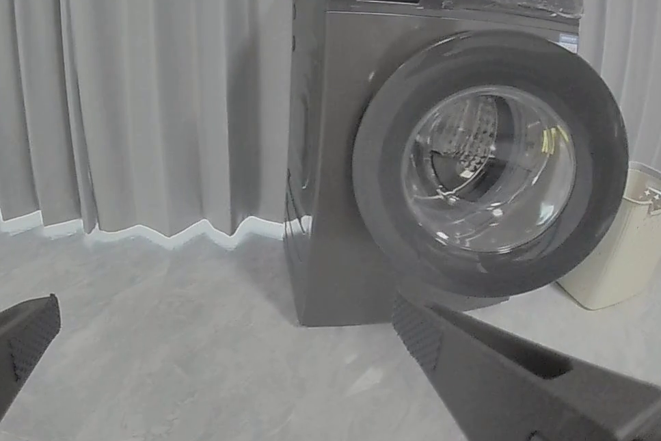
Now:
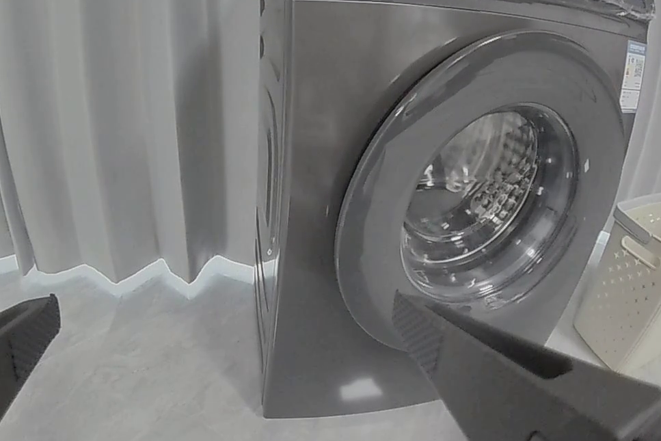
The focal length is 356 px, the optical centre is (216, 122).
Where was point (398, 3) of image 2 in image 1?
[393, 14]
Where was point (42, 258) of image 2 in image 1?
[106, 219]
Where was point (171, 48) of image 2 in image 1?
[225, 44]
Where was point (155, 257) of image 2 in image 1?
[200, 217]
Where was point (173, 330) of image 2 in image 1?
[220, 271]
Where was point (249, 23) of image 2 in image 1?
[282, 26]
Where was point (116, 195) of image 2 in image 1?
[175, 161]
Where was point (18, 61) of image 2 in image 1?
[97, 52]
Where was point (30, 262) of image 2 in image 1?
[94, 223]
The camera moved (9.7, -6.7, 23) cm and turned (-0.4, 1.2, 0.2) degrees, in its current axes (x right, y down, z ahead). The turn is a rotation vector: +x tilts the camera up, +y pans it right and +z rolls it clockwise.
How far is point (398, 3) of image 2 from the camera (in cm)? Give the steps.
In image 1: (393, 14)
Lens distortion: too large to triangulate
Depth ≈ 32.9 cm
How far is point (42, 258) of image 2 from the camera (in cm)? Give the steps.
In image 1: (106, 219)
Lens distortion: too large to triangulate
Depth ≈ 90.9 cm
